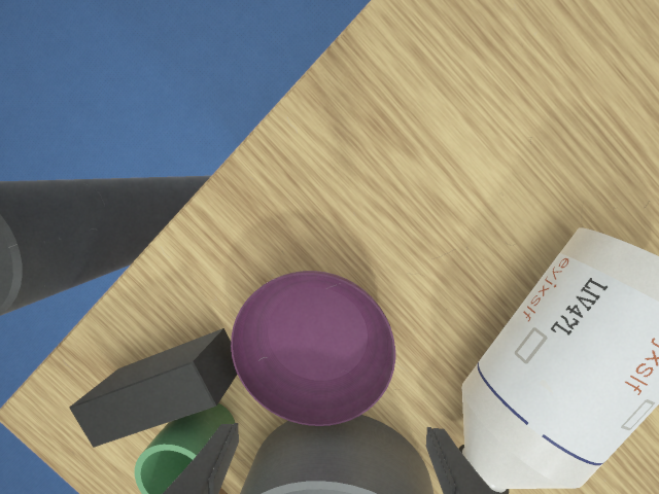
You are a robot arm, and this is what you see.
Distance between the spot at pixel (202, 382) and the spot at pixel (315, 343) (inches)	3 inches
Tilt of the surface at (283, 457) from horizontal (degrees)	90°
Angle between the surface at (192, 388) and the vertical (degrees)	90°
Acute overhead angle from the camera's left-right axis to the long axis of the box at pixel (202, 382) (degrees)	24°
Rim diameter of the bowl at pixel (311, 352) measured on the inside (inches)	4 inches
